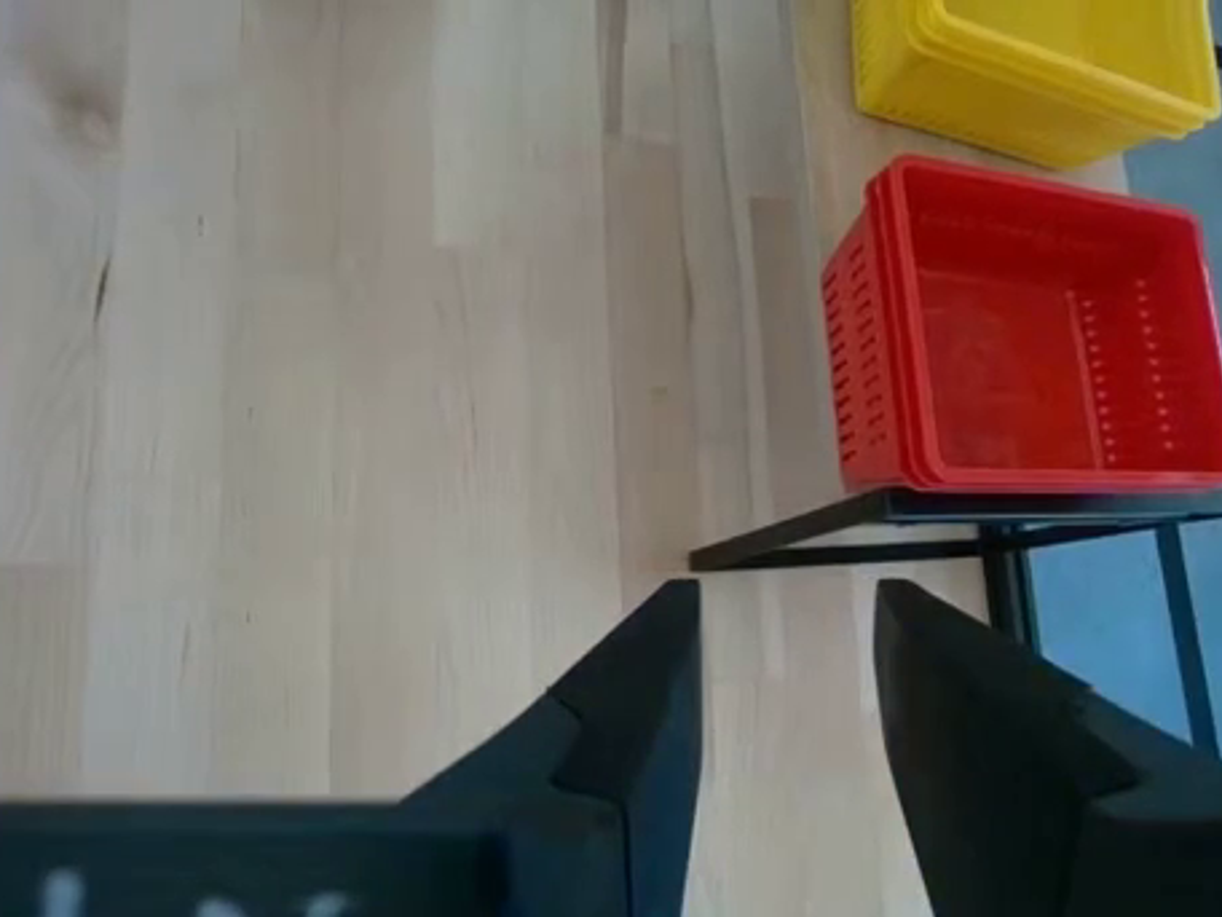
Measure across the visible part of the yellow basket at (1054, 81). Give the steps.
Actual size ~ 16.0 cm
Opposite edges: (856, 84), (1217, 84)
Size in pixels = 1217 - 856 = 361 px
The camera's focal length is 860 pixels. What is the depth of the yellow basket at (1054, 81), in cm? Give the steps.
Depth = focal length * actual size / size in pixels = 860 * 16.0 / 361 = 38.1 cm
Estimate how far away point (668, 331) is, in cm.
49.6
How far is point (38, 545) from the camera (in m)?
0.354
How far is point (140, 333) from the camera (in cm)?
38.7
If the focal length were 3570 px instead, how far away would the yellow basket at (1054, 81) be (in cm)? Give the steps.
Depth = focal length * actual size / size in pixels = 3570 * 16.0 / 361 = 158.2 cm
